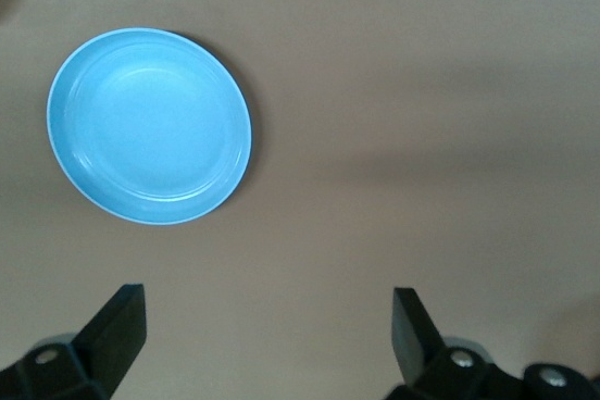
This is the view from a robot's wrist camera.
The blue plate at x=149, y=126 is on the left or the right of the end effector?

left

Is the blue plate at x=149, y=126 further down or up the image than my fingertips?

up

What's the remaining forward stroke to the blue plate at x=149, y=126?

roughly 26.4 centimeters

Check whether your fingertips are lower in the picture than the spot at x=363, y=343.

no

